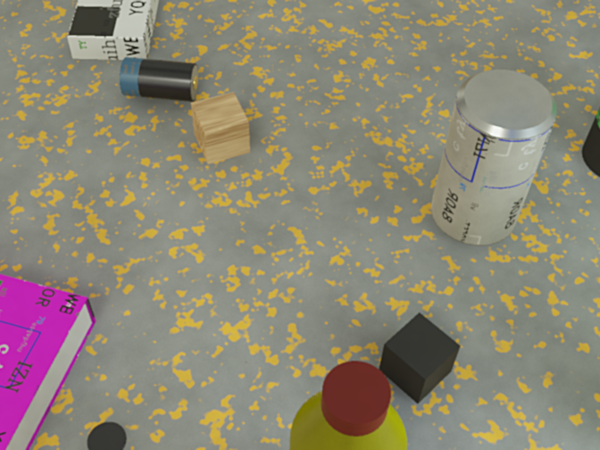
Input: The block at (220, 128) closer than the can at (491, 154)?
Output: No.
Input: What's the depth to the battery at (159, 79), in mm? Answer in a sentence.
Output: I'd say 672 mm.
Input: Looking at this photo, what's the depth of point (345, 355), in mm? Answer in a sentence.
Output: Point (345, 355) sits about 545 mm away.
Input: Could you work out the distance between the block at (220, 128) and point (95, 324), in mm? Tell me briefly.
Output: About 180 mm.
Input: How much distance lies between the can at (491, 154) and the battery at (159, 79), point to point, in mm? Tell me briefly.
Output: Estimated: 294 mm.
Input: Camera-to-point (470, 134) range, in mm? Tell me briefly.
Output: Estimated at 525 mm.
